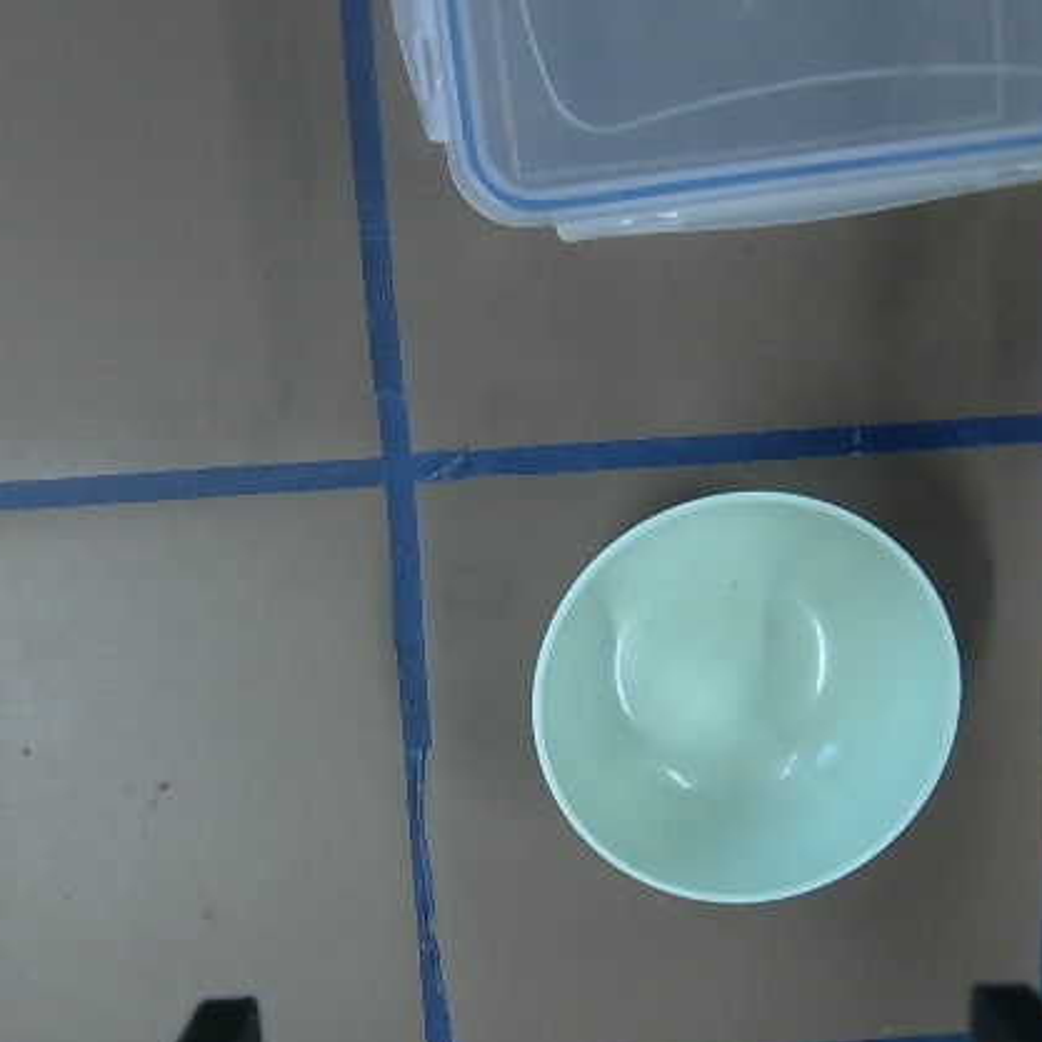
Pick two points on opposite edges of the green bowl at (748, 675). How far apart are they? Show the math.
Physical size ~ 13.4 cm
Edges: (544, 765), (949, 630)
Size in pixels = sqrt((949 - 544)**2 + (765 - 630)**2) = 427 px
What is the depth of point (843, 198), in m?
0.31
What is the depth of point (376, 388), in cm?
38.8
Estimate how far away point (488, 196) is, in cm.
30.2
